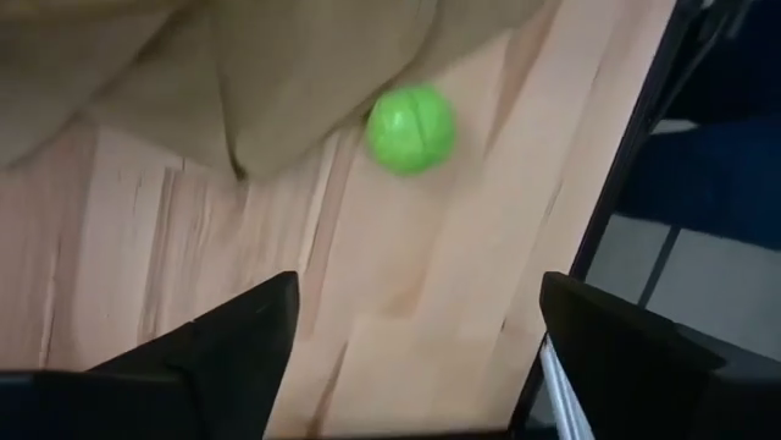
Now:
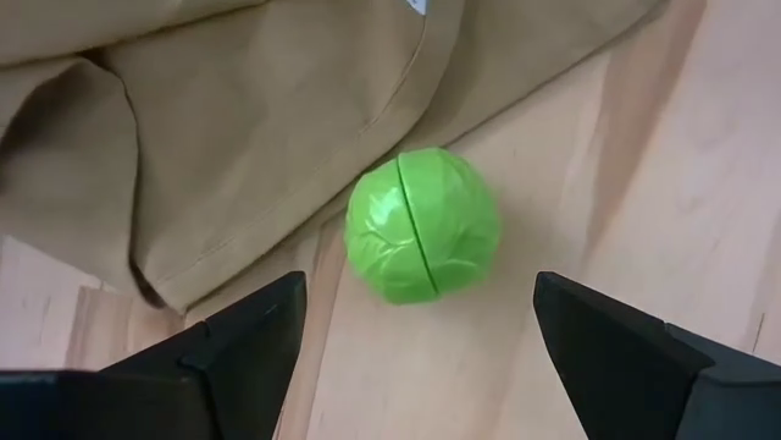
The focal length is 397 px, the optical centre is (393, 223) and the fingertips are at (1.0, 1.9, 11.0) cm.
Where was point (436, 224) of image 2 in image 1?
[431, 131]
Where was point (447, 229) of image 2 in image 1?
[435, 134]
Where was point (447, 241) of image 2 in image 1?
[435, 141]
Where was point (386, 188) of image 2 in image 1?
[403, 109]
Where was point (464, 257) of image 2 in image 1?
[439, 150]
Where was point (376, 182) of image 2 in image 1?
[393, 106]
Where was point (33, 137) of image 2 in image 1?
[154, 52]
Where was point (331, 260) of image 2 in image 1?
[345, 151]
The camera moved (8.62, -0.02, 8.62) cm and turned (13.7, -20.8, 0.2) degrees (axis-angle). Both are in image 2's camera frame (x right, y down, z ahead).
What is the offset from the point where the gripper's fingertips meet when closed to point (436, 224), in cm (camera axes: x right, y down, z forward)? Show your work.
Same point in image 1: (431, 131)
Lens distortion: small
With the camera's turn undone = (431, 131) rotated by (-13.7, 20.8, -0.2) degrees = (586, 224)
Shift in x = 586 - 436 = 150 px
Pixels from centre = 586 - 393 = 193 px
Depth = (focal length * move right - pixels from centre * move ahead) / shift = (397 * 8.62 - 193 * 8.62) / 150 = (3422.14 - 1663.66) / 150 = 1758.48 / 150 = 11.7 cm
Right of the camera = (x - centre x) * depth / focal length = (436 - 393) * 11.7 / 397 = 1.3 cm
Down from the camera = (y - centre y) * depth / focal length = (224 - 223) * 11.7 / 397 = 0.0 cm
Offset = (right, down, depth) - fingertips = (1.3, 0.0, 11.7) - (1.0, 1.9, 11.0) = (0.3, -1.9, 0.7) cm
Between the fingers? maybe
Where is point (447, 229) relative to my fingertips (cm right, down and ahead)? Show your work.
Same point in image 1: (435, 134)
Lens distortion: small
With the camera's turn undone = (435, 134) rotated by (-13.7, 20.8, -0.2) degrees = (591, 227)
Shift in x = 591 - 447 = 144 px
Pixels from centre = 591 - 393 = 198 px
Depth = (focal length * move right - pixels from centre * move ahead) / shift = (397 * 8.62 - 198 * 8.62) / 144 = (3422.14 - 1706.76) / 144 = 1715.38 / 144 = 11.9 cm
Right of the camera = (x - centre x) * depth / focal length = (447 - 393) * 11.9 / 397 = 1.6 cm
Down from the camera = (y - centre y) * depth / focal length = (229 - 223) * 11.9 / 397 = 0.2 cm
Offset = (right, down, depth) - fingertips = (1.6, 0.2, 11.9) - (1.0, 1.9, 11.0) = (0.6, -1.7, 0.9) cm
Between the fingers? maybe
